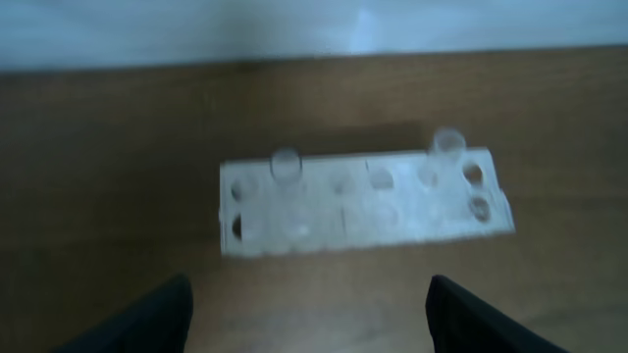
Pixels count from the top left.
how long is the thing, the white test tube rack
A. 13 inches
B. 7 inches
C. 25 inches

B

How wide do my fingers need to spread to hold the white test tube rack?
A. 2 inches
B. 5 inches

A

